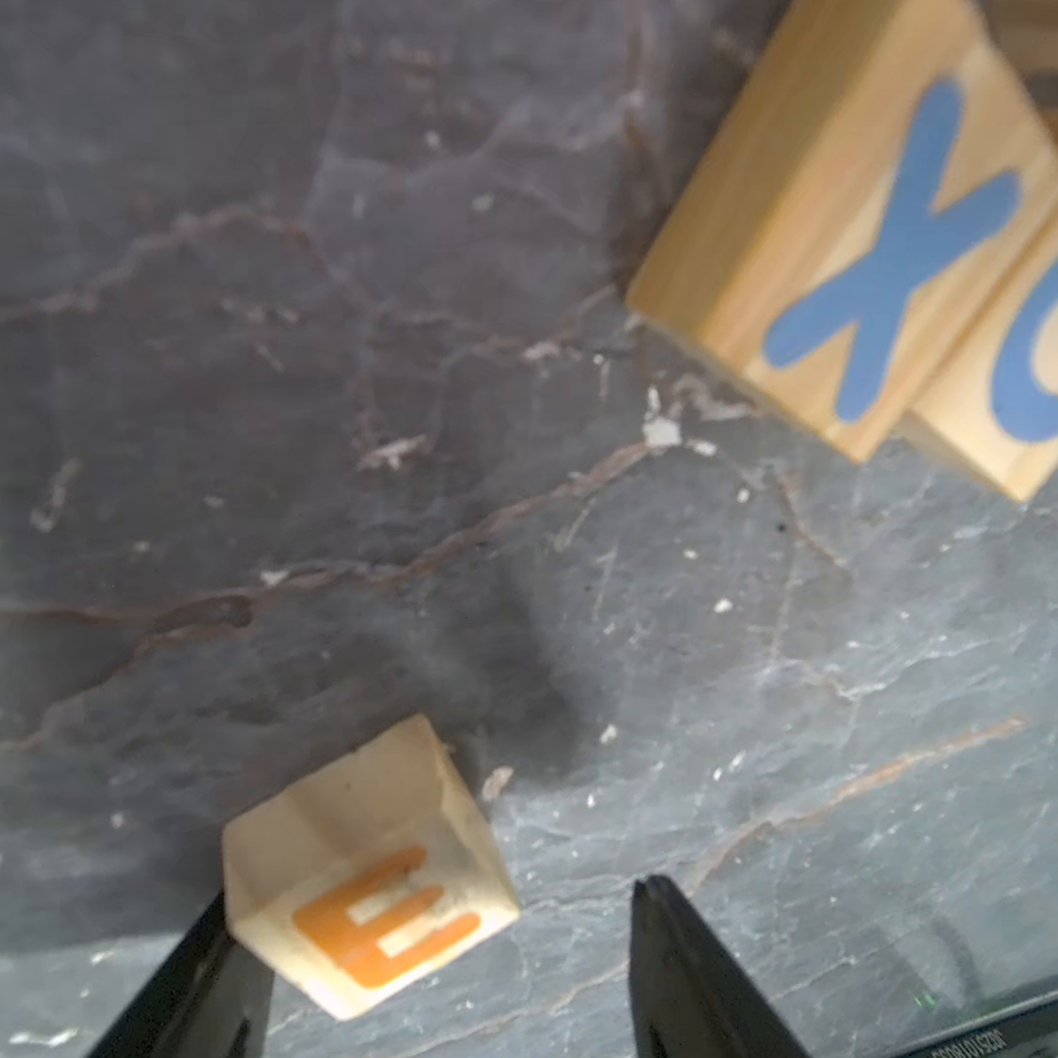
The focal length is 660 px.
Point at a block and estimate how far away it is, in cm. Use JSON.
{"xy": [878, 183], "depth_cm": 5.5}
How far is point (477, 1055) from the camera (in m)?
0.143
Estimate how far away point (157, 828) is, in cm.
8.4
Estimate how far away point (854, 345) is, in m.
0.063
